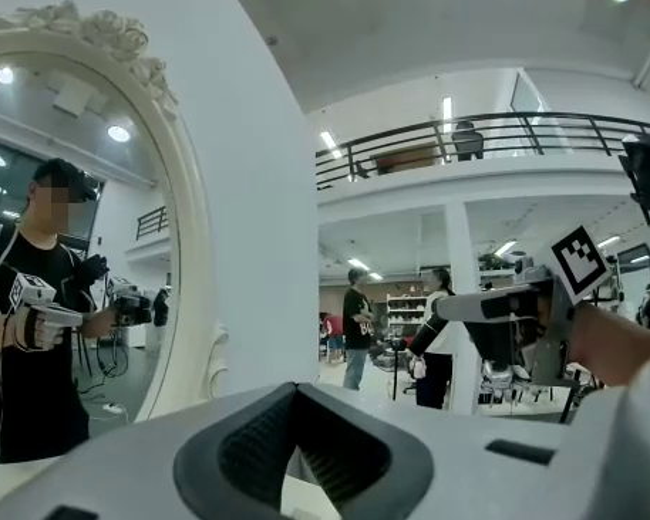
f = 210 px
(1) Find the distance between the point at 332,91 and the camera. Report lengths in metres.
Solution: Somewhere near 3.426 metres.
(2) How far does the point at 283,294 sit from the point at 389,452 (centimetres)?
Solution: About 53.2 centimetres, straight-line.
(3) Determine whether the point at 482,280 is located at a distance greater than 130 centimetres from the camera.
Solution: Yes.
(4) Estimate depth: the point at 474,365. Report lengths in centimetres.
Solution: Approximately 177.5 centimetres.
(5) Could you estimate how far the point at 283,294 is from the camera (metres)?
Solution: Roughly 0.562 metres.
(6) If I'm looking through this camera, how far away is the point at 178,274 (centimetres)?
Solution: I'd estimate 27.9 centimetres.
